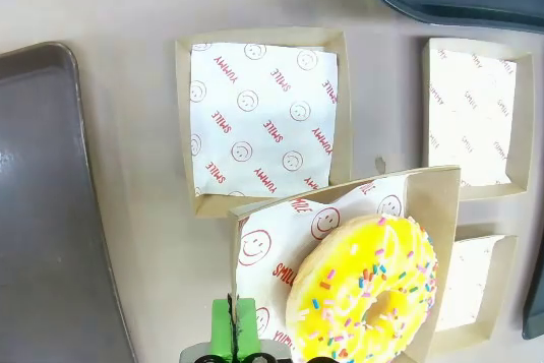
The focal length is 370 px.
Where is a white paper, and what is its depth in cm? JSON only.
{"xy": [262, 100], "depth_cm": 29.9}
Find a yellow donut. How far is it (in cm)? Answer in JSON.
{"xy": [362, 294], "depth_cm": 16.4}
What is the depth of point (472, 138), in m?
0.310
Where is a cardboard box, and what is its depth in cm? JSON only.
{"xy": [208, 206], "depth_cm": 31.1}
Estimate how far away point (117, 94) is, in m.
0.295
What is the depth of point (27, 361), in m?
0.385
